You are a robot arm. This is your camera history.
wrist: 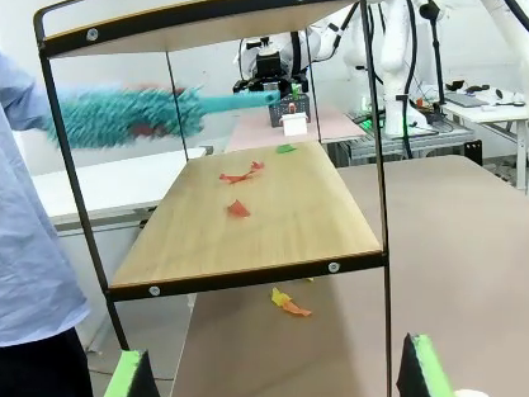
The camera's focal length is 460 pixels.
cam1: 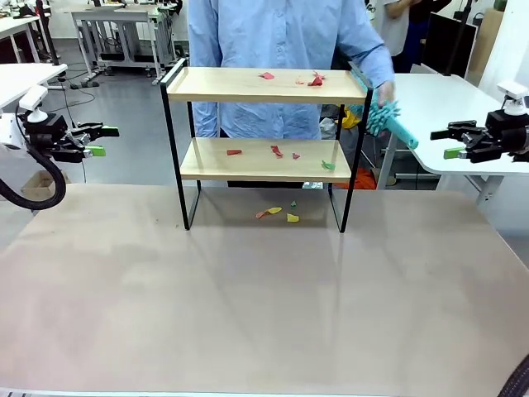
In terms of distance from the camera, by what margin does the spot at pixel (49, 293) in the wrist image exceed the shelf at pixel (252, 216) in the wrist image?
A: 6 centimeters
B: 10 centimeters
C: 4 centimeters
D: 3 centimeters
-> B
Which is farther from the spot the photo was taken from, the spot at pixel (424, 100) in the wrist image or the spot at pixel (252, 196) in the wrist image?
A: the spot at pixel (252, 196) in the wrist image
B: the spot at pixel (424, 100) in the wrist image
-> B
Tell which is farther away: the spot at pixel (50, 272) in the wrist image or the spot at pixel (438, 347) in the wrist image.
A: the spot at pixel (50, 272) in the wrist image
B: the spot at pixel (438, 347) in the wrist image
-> A
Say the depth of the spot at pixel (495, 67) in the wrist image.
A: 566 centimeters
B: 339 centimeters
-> B
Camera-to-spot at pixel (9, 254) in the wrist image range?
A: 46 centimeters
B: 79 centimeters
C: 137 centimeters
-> A
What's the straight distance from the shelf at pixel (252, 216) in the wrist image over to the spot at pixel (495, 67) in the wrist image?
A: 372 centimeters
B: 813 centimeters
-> A
